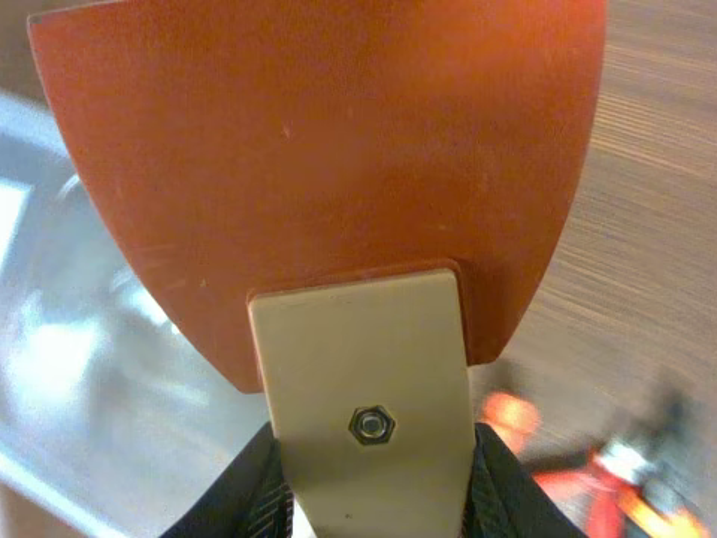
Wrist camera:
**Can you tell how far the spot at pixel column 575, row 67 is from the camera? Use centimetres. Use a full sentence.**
Measured from the camera, the spot at pixel column 575, row 67 is 7.6 centimeters away.

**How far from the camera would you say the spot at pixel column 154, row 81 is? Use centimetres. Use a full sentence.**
Measured from the camera, the spot at pixel column 154, row 81 is 8.0 centimeters away.

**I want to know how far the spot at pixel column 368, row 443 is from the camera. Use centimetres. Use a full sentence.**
The distance from the camera to the spot at pixel column 368, row 443 comes out to 8.2 centimeters.

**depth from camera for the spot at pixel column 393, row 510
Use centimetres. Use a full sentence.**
In camera coordinates, the spot at pixel column 393, row 510 has a depth of 8.5 centimeters.

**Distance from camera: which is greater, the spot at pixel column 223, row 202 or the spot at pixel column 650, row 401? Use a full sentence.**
Of the spot at pixel column 223, row 202 and the spot at pixel column 650, row 401, the one farther from the camera is the spot at pixel column 650, row 401.

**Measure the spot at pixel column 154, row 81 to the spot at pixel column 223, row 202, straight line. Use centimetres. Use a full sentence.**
In the real scene, the spot at pixel column 154, row 81 and the spot at pixel column 223, row 202 are separated by 2.2 centimeters, point to point.

